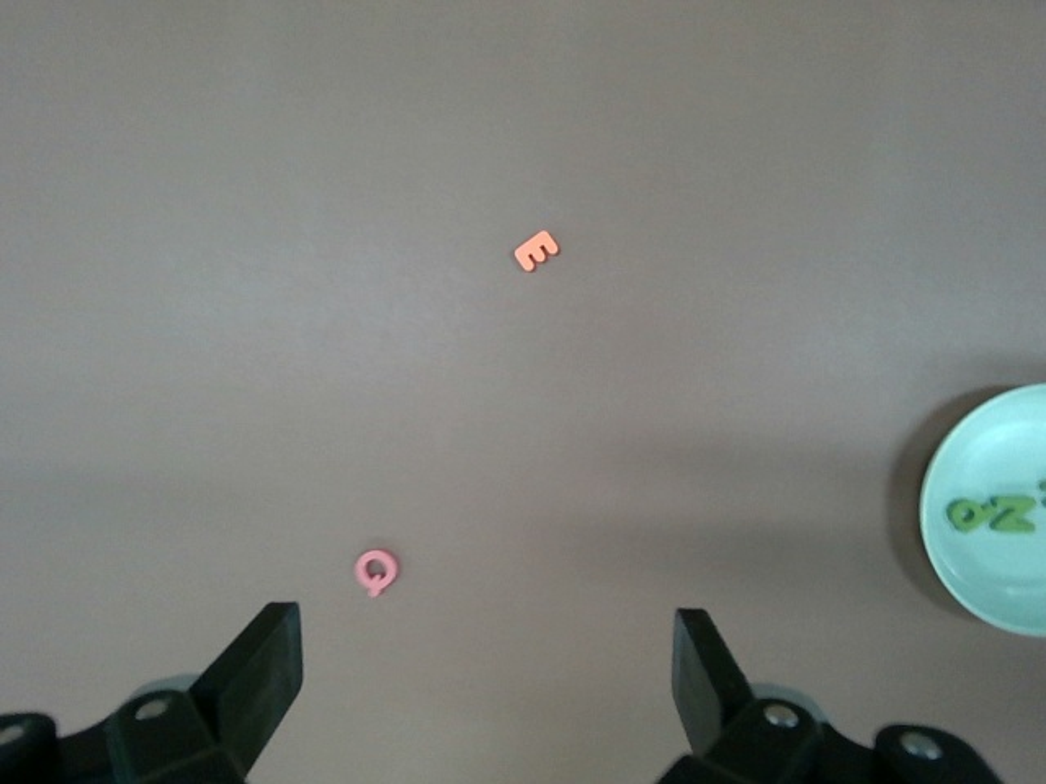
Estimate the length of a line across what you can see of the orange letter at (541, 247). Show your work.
Physical span ≈ 3.4 cm
Opposite edges: (519, 263), (554, 238)
Span in pixels = √((554 − 519)² + (263 − 238)²) = 43 px
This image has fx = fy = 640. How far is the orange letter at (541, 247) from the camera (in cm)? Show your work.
Distance = focal length × physical span ÷ span in pixels = 640 × 3.4 ÷ 43 = 50.6 cm
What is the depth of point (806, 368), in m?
0.513
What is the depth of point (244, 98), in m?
0.509
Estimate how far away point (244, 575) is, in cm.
52.8
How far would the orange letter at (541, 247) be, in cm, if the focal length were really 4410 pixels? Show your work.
Distance = focal length × physical span ÷ span in pixels = 4410 × 3.4 ÷ 43 = 348.7 cm
